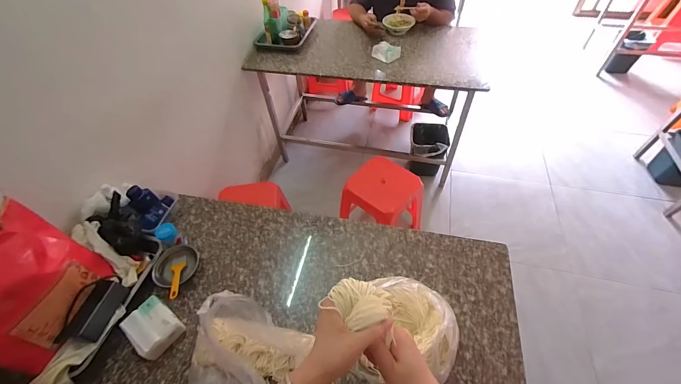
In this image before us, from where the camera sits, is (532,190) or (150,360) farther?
(532,190)

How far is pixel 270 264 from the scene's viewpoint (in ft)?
2.740

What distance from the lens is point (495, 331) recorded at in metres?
0.701

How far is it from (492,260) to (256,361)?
64.0 cm

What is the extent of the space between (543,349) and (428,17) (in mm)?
1658

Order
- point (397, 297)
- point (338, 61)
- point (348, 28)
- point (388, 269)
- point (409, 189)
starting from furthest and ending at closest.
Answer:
1. point (348, 28)
2. point (338, 61)
3. point (409, 189)
4. point (388, 269)
5. point (397, 297)

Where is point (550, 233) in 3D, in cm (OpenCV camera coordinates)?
(116.3, 23.0, 166.4)

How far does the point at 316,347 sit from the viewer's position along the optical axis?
1.160 feet

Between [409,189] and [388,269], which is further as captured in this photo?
[409,189]

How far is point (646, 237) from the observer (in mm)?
1569

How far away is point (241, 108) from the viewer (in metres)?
1.570

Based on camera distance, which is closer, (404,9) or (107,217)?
(107,217)

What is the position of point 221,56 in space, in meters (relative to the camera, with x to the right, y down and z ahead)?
(-0.528, -0.598, 1.330)

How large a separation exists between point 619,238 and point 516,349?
142.0cm

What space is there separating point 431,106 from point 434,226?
0.788m

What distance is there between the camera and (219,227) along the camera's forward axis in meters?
0.913

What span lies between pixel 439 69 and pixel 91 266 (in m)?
1.453

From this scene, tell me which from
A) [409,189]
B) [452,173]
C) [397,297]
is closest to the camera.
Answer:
[397,297]

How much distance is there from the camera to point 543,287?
1412mm

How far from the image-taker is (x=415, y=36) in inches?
62.71

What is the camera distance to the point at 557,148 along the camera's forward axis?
208.2 cm

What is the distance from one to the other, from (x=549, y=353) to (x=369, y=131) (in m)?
1.658

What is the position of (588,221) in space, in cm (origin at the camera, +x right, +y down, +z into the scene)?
(136.8, 16.4, 165.4)
